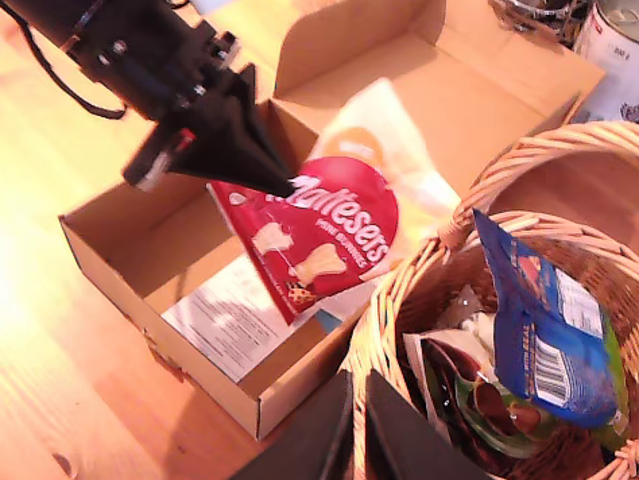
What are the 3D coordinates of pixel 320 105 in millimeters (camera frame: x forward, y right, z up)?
(539, 1, 117)

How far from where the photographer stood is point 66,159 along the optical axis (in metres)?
0.551

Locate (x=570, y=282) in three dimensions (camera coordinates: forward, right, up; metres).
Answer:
(0.362, 0.152, -0.026)

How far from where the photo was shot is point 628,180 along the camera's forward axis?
2.002 feet

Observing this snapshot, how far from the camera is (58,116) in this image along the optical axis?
58.0cm

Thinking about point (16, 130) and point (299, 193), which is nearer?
point (299, 193)

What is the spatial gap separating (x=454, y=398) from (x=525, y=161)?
0.513ft

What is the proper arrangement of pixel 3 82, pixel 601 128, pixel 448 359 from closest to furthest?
pixel 601 128 < pixel 448 359 < pixel 3 82

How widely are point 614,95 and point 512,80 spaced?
10.3cm

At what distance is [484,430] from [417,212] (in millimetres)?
162

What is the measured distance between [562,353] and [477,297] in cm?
11.9

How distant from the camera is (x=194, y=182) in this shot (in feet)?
1.723

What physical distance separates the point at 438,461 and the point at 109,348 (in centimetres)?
40.1

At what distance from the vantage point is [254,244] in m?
0.426

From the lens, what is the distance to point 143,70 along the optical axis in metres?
0.347

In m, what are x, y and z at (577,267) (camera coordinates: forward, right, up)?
(0.413, 0.178, -0.019)

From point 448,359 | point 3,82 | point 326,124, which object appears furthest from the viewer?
point 3,82

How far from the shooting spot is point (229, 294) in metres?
0.482

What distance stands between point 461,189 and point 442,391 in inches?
7.22

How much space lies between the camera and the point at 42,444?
1.328ft

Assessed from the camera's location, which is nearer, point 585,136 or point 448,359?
point 585,136

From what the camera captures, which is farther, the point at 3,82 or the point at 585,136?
the point at 3,82

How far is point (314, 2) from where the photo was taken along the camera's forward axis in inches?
28.71
